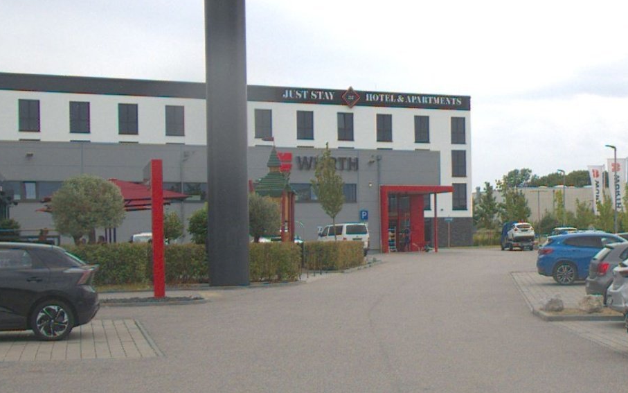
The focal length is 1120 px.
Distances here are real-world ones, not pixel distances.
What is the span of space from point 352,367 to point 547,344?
395cm

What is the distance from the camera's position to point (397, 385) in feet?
40.0

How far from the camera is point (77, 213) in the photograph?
33911 millimetres

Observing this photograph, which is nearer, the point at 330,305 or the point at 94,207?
the point at 330,305

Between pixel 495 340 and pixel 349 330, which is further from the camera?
pixel 349 330

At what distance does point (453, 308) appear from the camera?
80.9 ft

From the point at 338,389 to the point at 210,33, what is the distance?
2318cm

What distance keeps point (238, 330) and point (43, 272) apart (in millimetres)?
3626

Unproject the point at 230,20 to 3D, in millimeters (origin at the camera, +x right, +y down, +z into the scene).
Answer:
(-2448, -4947, 33790)

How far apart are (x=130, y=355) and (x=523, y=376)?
5.92m

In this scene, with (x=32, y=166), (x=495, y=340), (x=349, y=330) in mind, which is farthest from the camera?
(x=32, y=166)

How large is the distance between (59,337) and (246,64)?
1701 centimetres

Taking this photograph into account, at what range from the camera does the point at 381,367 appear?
1394 cm

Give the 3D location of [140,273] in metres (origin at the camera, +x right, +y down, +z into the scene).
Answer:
(-4.99, 2.14, 33.19)

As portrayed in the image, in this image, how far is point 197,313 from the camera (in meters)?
24.1

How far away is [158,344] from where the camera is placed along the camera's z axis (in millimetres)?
17517

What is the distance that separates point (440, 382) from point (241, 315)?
11.5m

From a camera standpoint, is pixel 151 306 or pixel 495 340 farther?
pixel 151 306

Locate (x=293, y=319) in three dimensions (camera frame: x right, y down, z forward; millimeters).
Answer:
(-403, 2303, 22030)

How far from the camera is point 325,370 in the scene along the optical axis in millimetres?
13566

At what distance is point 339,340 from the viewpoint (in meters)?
17.5

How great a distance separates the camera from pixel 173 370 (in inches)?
545

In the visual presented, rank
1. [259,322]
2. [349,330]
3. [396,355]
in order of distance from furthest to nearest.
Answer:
[259,322] → [349,330] → [396,355]
